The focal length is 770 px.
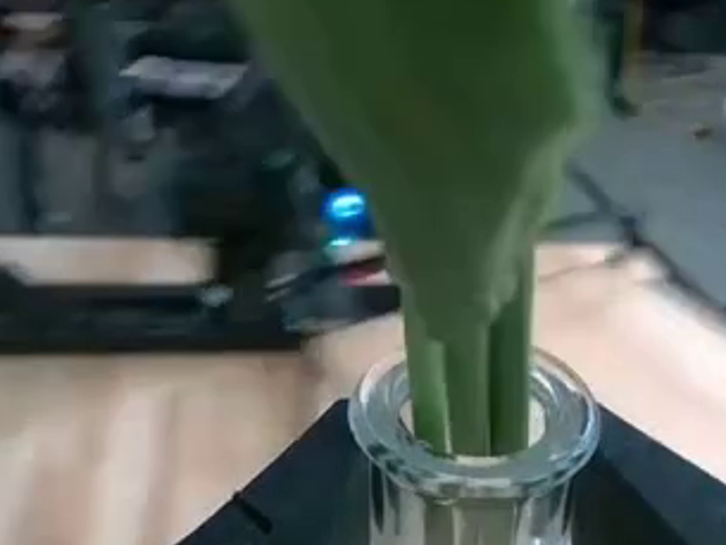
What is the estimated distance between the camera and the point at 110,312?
0.574 meters

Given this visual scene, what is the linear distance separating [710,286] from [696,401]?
241.6 centimetres

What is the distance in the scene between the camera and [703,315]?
0.378 metres

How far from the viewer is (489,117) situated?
0.210 ft

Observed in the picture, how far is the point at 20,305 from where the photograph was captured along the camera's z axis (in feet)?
1.783

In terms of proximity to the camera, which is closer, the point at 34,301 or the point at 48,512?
the point at 48,512

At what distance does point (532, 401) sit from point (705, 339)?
30.2 cm

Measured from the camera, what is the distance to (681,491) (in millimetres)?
73

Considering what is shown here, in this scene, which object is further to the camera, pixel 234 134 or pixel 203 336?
pixel 203 336

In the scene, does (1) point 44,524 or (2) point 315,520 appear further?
(1) point 44,524

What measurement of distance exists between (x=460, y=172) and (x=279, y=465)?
0.126 ft

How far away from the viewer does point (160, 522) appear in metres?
0.429

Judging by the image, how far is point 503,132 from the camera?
6.5 cm

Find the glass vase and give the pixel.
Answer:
[472, 531]

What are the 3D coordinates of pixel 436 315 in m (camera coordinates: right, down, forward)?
(0.008, 0.004, 0.078)

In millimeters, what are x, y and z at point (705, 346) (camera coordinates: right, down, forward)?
(162, 35, 354)

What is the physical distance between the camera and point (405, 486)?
8.7 centimetres

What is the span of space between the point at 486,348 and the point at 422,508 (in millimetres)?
21
